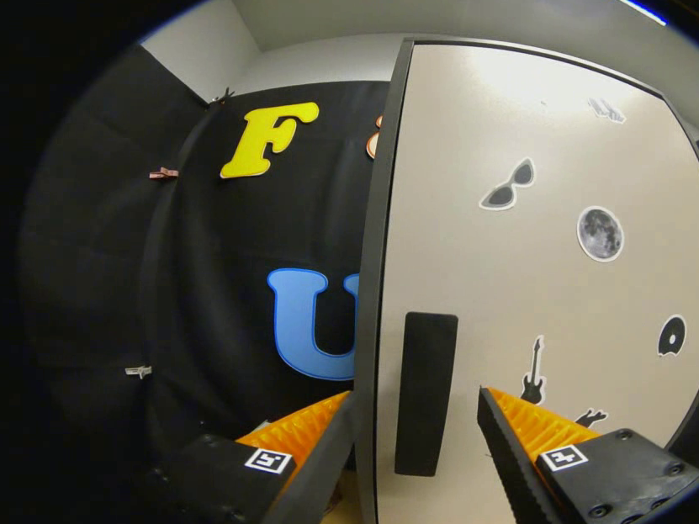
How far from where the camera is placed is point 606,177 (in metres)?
0.135

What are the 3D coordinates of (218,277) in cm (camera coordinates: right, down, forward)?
(-38.1, 4.5, 72.7)

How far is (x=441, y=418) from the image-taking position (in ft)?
0.489

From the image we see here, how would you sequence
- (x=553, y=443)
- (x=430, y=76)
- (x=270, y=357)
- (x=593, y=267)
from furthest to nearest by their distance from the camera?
1. (x=270, y=357)
2. (x=430, y=76)
3. (x=593, y=267)
4. (x=553, y=443)

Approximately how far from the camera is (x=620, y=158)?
13.0 cm

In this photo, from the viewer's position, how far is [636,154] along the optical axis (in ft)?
0.404

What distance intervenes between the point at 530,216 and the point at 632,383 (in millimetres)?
180

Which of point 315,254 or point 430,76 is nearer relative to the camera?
point 430,76

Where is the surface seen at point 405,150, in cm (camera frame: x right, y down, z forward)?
(3.6, -9.5, 18.5)

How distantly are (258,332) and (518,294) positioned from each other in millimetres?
651

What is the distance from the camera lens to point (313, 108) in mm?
765

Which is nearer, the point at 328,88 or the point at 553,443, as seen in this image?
the point at 553,443

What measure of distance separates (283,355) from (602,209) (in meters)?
0.694

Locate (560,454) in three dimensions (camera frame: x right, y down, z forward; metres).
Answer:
(0.059, 0.069, 0.044)

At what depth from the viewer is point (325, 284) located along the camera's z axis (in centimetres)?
65.0

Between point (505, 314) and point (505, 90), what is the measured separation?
22.1 cm

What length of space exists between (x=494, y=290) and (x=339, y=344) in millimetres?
515

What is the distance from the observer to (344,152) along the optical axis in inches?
27.88

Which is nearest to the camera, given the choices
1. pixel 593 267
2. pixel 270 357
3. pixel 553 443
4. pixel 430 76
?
pixel 553 443

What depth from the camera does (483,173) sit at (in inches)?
6.57

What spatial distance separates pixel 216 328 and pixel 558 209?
80.8 centimetres

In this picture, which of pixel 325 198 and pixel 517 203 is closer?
pixel 517 203

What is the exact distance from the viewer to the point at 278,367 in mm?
643
